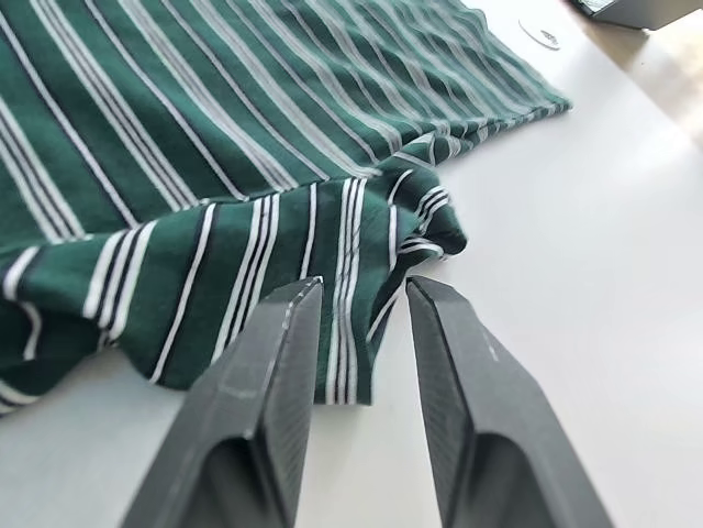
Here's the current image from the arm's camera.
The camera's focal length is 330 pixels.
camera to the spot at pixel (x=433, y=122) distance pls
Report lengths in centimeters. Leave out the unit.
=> 21.1
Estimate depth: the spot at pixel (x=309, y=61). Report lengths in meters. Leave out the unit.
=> 0.202
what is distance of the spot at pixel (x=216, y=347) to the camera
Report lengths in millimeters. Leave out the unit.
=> 112
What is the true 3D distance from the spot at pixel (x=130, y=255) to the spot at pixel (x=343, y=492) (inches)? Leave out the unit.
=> 3.9
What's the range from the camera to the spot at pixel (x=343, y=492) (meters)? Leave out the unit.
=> 0.107
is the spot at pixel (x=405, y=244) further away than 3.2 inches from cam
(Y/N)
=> Y
